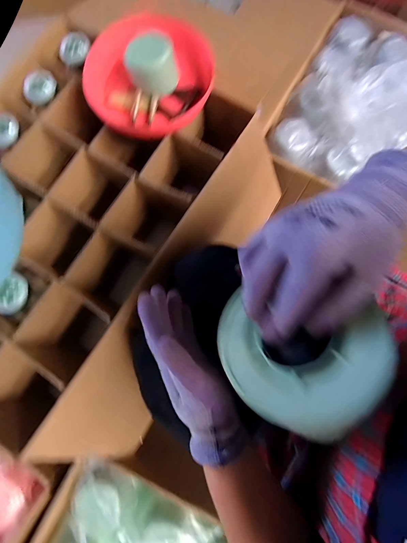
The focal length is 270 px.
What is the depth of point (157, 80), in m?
0.464
